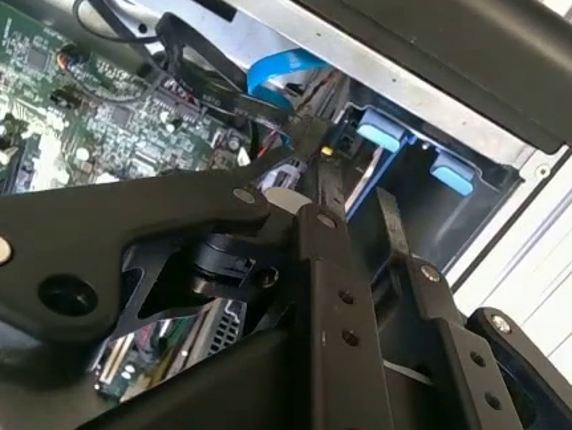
What depth would a depth sensor at the camera report for the spot at pixel x=112, y=97?
around 34.5 cm
How far away does the spot at pixel x=47, y=151 sit from the point where this was shot?
around 37.0 cm
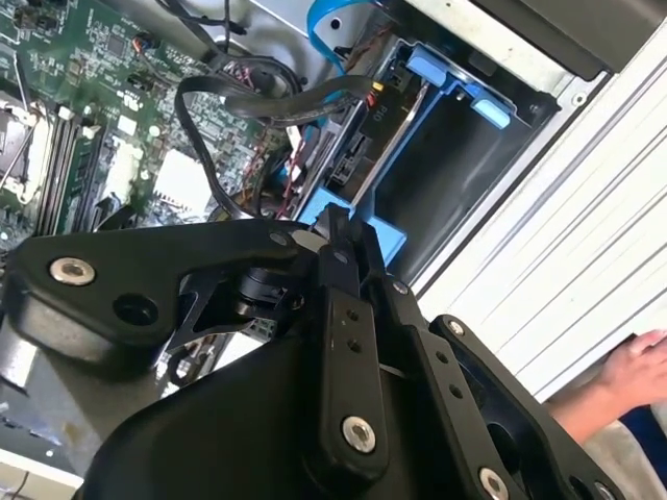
What depth would a depth sensor at the camera report for the spot at pixel x=82, y=423?
around 6.1 cm
How far away does the spot at pixel x=256, y=411 sit from the point where this was shot?
around 7.0 cm
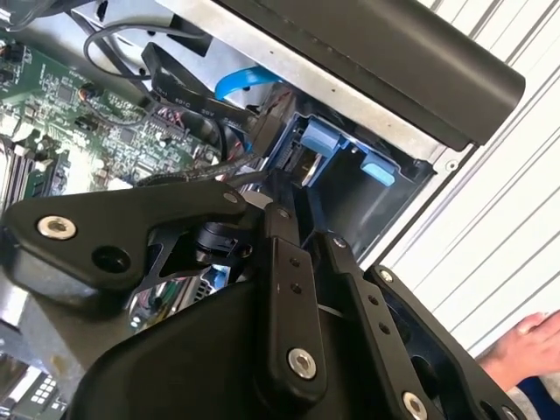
What depth would a depth sensor at the camera report for the spot at pixel x=448, y=367?
around 9.0 cm
How far away does the spot at pixel x=162, y=54 sit from the point where this was shot?
around 15.0 cm
